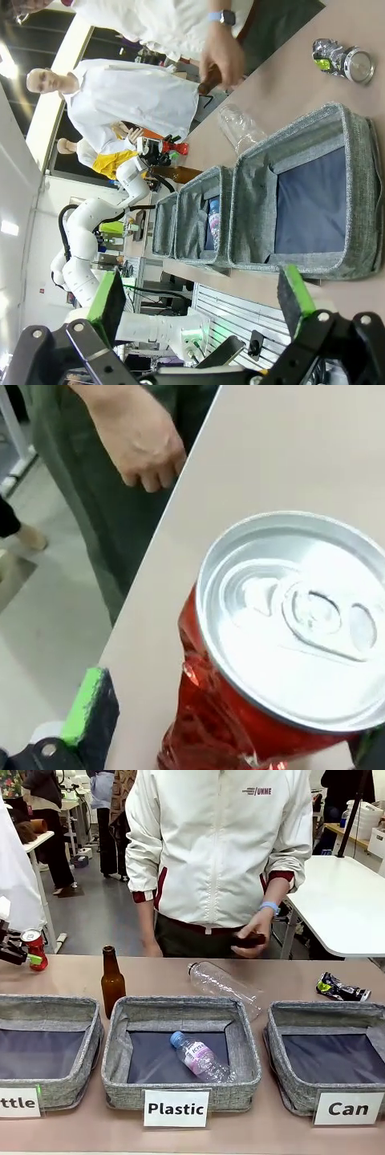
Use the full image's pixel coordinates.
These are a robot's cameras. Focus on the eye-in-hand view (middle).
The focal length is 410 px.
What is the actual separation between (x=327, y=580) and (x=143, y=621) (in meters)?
0.14

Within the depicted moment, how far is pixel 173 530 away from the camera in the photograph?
10.17 inches

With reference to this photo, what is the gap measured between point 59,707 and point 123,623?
0.96 meters

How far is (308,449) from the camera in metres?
0.30

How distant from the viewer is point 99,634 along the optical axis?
1.20 meters

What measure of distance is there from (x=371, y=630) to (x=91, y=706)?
7.8 cm

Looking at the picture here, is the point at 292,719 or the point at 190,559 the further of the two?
the point at 190,559

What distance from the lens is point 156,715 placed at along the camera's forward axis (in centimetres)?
18.9

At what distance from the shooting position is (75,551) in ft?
4.60

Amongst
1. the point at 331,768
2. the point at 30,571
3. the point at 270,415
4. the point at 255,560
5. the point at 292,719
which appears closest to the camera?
the point at 292,719

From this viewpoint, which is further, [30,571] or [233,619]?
[30,571]

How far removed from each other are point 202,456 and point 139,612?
0.14 meters

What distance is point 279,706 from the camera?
0.08 metres

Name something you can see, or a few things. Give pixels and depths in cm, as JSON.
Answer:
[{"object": "red can", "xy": [304, 624], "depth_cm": 8.7}]

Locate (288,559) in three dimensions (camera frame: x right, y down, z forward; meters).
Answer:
(0.024, -0.004, 0.098)

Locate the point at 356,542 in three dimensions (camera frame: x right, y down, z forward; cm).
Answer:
(4.3, -0.9, 10.1)

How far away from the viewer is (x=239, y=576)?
0.09 metres

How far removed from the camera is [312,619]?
0.09m
